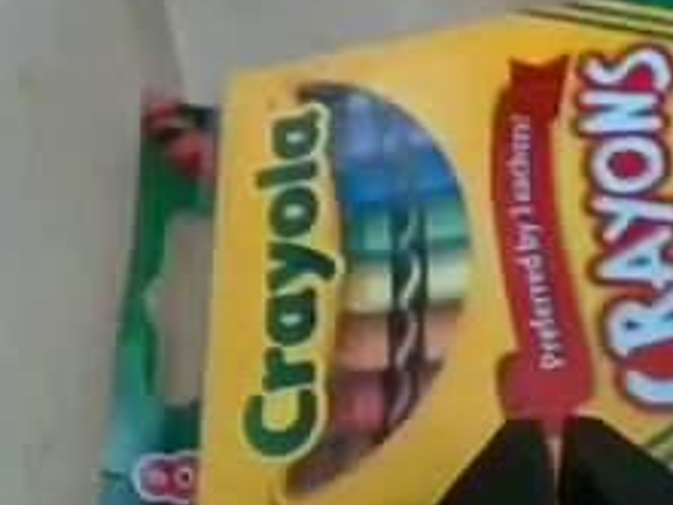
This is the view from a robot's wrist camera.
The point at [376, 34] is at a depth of 16.3 cm.
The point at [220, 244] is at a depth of 14.2 cm.
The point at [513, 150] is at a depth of 12.8 cm.
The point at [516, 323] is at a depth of 11.7 cm.
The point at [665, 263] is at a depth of 11.3 cm.
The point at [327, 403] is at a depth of 12.5 cm.
